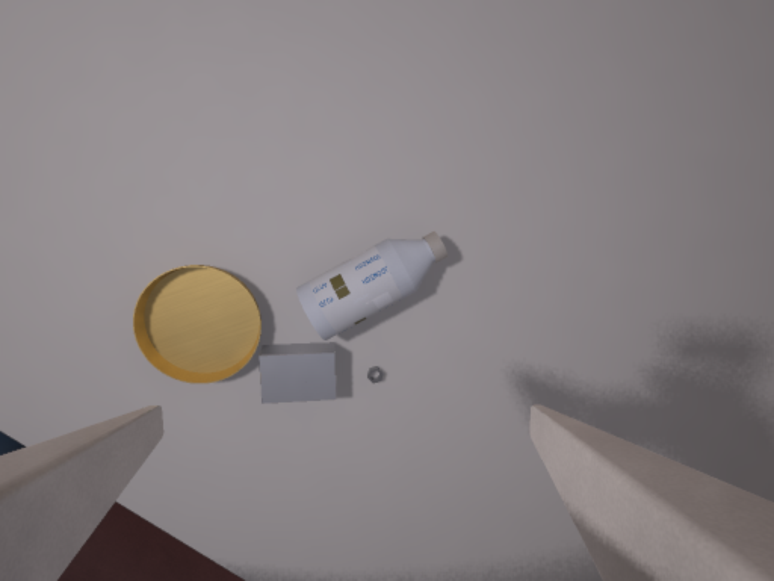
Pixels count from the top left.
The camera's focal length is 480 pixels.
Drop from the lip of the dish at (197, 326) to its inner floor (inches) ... 0.8 inches
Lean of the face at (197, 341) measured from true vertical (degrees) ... 90 degrees
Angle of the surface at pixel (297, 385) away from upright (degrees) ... 90 degrees
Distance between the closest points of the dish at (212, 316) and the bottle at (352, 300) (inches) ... 1.8 inches
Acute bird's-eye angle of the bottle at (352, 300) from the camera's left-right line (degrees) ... 28 degrees
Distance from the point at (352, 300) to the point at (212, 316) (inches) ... 6.3 inches
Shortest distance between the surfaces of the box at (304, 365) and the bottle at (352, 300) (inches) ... 0.5 inches
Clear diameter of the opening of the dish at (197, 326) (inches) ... 4.8 inches
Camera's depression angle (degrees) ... 76 degrees
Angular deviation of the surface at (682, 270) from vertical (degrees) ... 90 degrees
